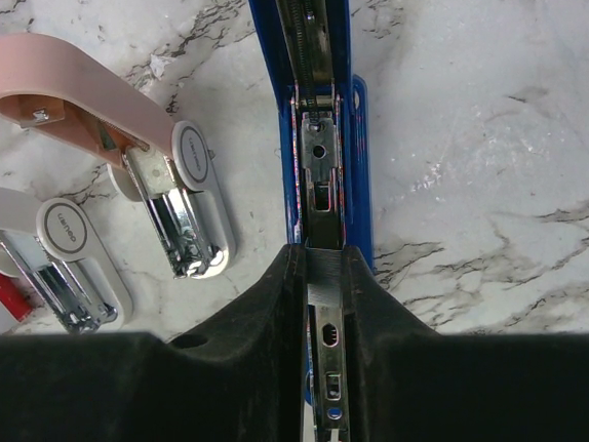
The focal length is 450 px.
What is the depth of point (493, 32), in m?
0.155
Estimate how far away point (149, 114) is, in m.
0.141
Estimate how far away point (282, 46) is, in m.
0.121
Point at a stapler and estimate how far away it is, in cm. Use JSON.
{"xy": [52, 90], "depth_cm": 10.3}
